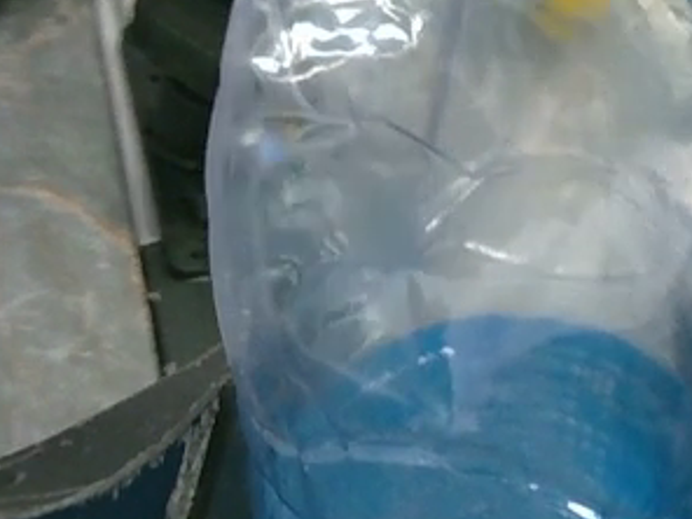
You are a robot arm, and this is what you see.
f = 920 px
point <87, 92>–point <679, 162> distance (millimeters) = 579
point <87, 92> compared to point <17, 382>, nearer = point <17, 382>
true distance point <377, 349> to point <148, 162> (millimeters) = 531
point <410, 513> distance from lens (millimeters) = 76
depth to point <377, 349> (millimeters) = 76
viewer distance to point <148, 162> (millimeters) = 589
